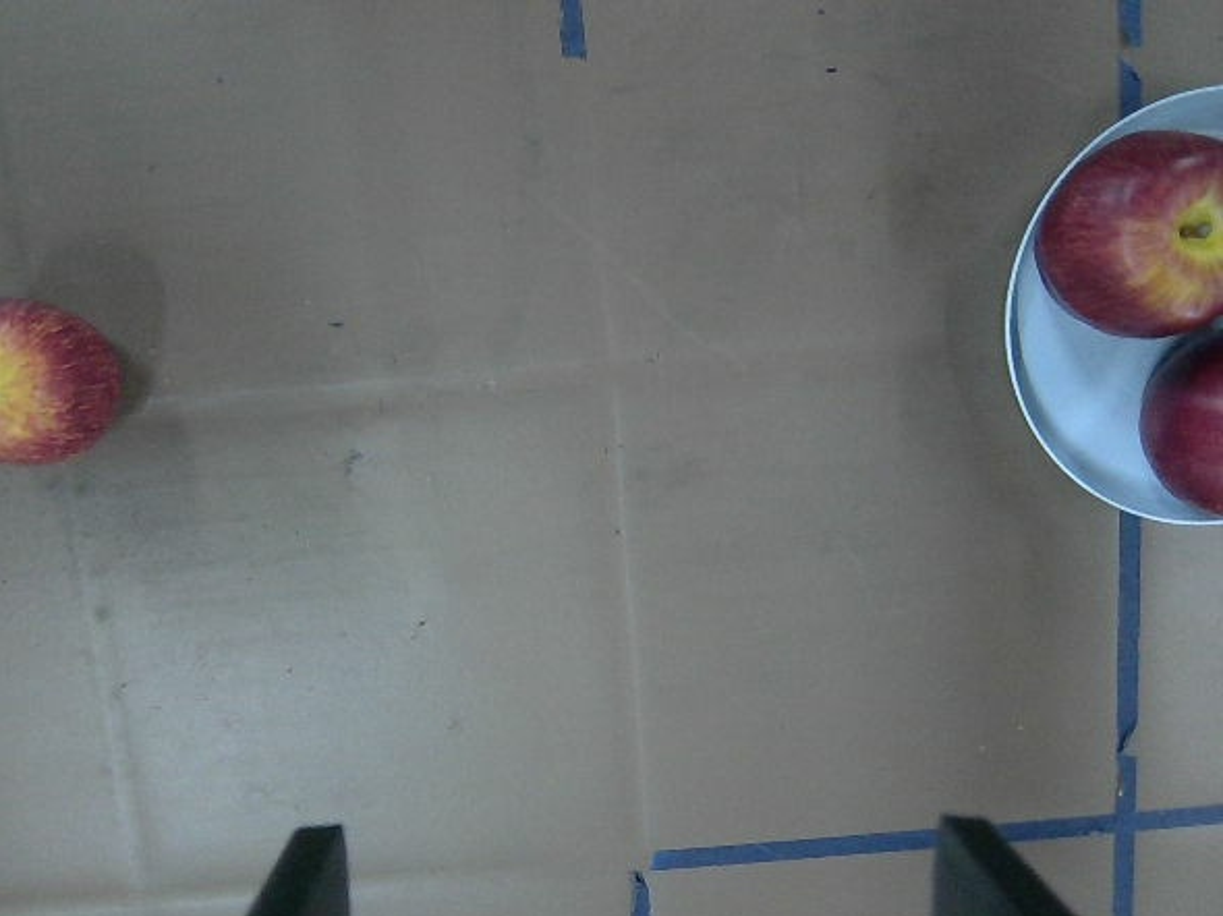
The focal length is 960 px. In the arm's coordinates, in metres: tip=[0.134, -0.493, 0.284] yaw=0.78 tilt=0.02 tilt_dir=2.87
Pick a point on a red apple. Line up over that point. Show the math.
Red apple: pixel (23, 382)
Where the gripper would land: (596, 561)
Error right in the image ~ -0.221 m
Error up in the image ~ 0.086 m
Image right, in the arm's axes = (cos(yaw), sin(yaw)) = (cos(0.78), sin(0.78)) = (0.711, 0.703)
Image up, in the arm's axes = (-sin(yaw), cos(yaw)) = (-0.703, 0.711)
Move = error right * image right + error up * image up = -0.221 * (0.711, 0.703) + 0.086 * (-0.703, 0.711) = (-0.218, -0.094) m
Target = tip + move = (0.134, -0.493) + (-0.218, -0.094) = (-0.084, -0.587) m
Distance to move = sqrt((-0.218)**2 + (-0.094)**2) = 0.237 m
Lined up to begin with (within 0.02 m)? 0.237 >= 0.02, so no
